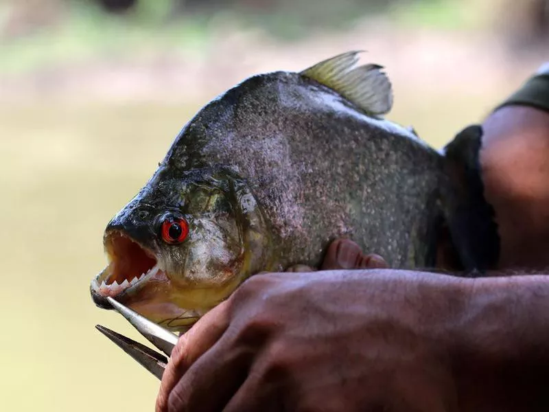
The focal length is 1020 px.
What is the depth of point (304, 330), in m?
0.460
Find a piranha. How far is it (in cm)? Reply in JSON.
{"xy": [288, 191], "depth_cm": 58.0}
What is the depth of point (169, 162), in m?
0.563
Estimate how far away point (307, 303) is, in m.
0.465
